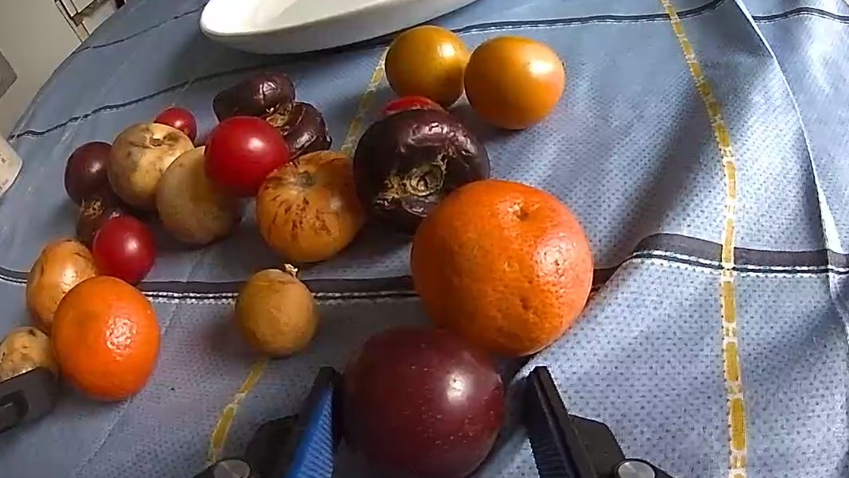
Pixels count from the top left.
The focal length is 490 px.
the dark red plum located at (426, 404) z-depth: 0.10 metres
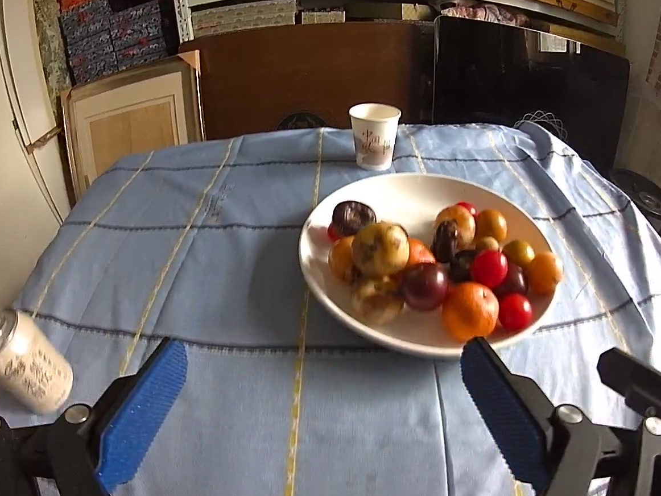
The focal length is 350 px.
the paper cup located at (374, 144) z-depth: 0.47 metres
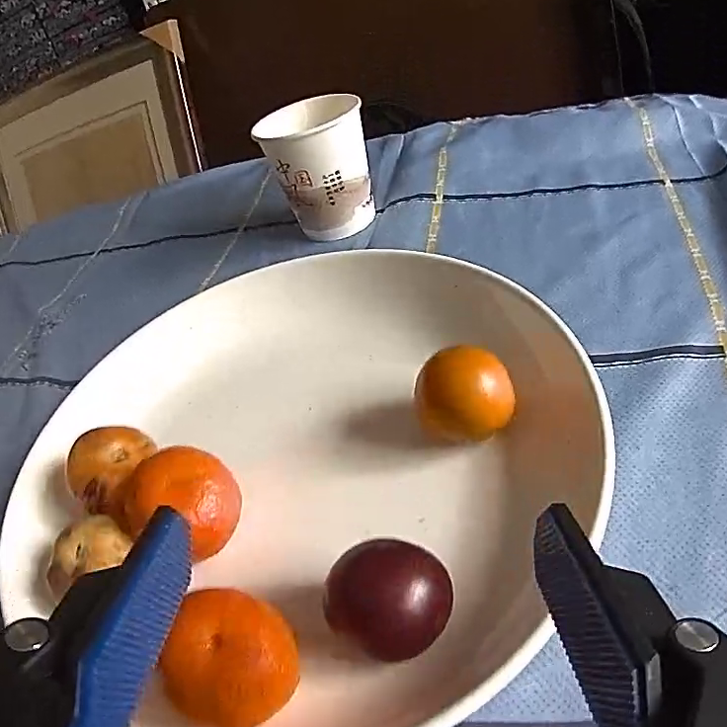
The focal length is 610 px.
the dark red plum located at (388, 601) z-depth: 0.17 metres
